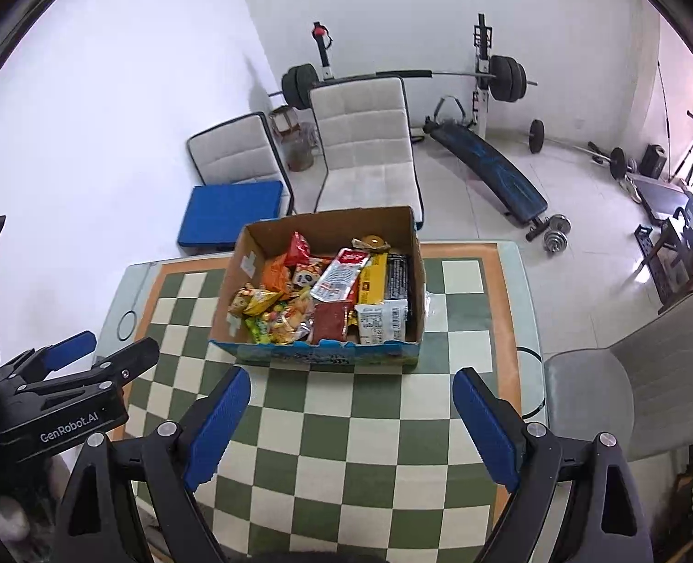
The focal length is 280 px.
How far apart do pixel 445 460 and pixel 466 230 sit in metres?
1.312

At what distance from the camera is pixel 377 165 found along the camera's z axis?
1.190 meters

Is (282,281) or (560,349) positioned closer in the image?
(282,281)

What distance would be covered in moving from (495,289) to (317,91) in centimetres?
98.8

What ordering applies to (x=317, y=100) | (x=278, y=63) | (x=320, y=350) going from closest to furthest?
1. (x=320, y=350)
2. (x=317, y=100)
3. (x=278, y=63)

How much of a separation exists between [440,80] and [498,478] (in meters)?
2.136

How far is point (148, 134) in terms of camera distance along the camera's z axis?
77.3 cm

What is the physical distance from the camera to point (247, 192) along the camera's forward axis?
3.507 feet

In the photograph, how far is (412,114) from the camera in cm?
178.7

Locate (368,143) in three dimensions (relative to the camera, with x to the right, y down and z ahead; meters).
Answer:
(0.094, -0.595, 1.116)

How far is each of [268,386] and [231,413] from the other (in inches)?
15.86

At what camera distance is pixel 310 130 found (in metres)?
1.911

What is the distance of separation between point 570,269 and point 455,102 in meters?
1.346

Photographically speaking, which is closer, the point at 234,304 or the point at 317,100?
the point at 234,304

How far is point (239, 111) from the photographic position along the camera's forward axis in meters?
1.352

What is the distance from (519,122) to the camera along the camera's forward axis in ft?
5.508

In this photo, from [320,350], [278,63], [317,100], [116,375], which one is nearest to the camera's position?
[116,375]

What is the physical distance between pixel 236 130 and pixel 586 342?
1.811 meters

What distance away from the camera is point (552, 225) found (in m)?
1.261

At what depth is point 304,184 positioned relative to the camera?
1.895 metres

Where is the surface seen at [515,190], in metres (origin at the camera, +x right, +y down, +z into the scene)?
(0.959, -0.531, 1.350)

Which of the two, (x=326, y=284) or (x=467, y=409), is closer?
(x=467, y=409)

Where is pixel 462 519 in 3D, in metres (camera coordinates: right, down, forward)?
(0.172, 0.351, 0.280)
